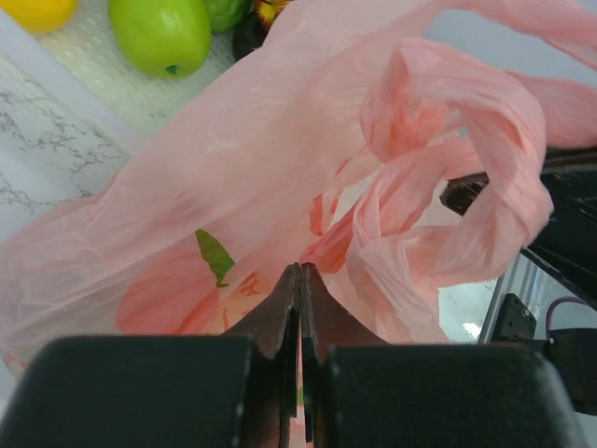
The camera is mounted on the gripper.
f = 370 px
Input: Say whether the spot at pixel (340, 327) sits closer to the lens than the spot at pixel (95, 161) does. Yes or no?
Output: yes
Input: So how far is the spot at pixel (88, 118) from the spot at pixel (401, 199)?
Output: 17.9 centimeters
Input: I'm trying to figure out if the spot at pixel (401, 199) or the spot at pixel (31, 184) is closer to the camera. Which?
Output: the spot at pixel (401, 199)
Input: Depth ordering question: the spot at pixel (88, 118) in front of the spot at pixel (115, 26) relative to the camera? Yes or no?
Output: yes
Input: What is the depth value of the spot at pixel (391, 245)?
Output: 12.9 centimeters
